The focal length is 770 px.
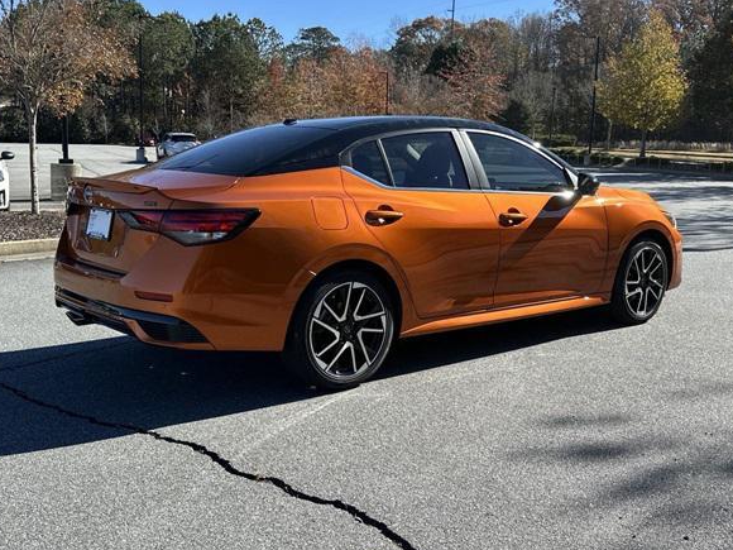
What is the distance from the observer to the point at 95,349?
546cm

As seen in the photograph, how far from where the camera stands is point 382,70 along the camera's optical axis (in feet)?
159

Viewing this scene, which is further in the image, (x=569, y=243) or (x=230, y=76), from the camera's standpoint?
(x=230, y=76)

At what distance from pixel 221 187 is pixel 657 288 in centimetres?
390

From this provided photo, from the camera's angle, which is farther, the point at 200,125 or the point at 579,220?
the point at 200,125

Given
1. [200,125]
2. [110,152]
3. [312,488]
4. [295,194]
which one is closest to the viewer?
[312,488]

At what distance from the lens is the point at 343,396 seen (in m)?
4.59

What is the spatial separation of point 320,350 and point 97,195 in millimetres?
1578

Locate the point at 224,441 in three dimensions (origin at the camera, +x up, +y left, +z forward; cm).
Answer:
(-84, 72, 388)

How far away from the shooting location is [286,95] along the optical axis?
54.7 meters

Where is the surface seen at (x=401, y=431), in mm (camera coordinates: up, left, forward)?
(-821, -182, 4041)

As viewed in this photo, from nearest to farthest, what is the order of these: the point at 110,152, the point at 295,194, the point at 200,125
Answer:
the point at 295,194 < the point at 110,152 < the point at 200,125

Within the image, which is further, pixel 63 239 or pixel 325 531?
pixel 63 239

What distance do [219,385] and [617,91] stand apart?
41.7 meters

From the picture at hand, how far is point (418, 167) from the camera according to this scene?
499cm

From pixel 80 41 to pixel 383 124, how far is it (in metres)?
8.03

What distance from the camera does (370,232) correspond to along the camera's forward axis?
4.53m

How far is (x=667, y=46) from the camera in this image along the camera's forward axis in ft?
135

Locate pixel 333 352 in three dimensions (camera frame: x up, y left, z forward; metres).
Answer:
(-0.46, 0.20, 4.59)

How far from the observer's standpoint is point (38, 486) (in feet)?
11.0

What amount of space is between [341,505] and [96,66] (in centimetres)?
1039

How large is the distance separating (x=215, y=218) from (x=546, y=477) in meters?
2.10

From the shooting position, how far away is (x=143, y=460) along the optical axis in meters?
3.63
